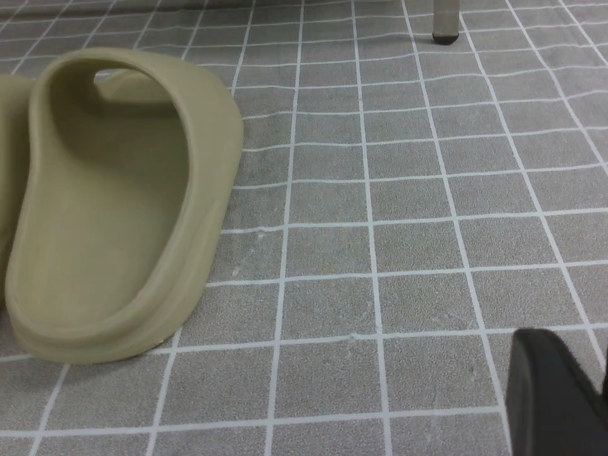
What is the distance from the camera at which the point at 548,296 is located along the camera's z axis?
29.0cm

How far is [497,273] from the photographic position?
30.8 centimetres

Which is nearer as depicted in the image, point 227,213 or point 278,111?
point 227,213

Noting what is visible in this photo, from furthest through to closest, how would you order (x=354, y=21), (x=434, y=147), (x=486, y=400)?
(x=354, y=21), (x=434, y=147), (x=486, y=400)

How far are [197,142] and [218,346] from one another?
0.105 m

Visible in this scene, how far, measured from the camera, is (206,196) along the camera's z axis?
1.009ft

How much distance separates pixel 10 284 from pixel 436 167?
0.856 feet

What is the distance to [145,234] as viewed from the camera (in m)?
0.341

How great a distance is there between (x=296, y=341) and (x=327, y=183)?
0.437 feet

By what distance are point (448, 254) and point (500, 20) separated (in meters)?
0.330

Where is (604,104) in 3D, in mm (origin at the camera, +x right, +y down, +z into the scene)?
(224, -92, 416)

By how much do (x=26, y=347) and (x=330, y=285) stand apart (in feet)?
0.502

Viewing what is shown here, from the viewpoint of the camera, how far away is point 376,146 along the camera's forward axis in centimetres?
41.8

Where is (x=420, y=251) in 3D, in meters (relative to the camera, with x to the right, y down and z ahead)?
(0.068, 0.013, 0.330)

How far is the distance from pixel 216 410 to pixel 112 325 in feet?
0.202

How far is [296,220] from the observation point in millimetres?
368

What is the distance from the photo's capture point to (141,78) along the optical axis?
1.363 feet

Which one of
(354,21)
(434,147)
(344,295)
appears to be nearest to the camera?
(344,295)

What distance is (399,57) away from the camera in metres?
0.521

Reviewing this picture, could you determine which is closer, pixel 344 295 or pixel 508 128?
pixel 344 295

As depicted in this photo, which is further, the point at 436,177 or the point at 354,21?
the point at 354,21

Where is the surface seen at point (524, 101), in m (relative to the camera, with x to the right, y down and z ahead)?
(0.170, -0.099, 0.436)

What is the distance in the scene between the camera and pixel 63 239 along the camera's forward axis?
0.325 meters
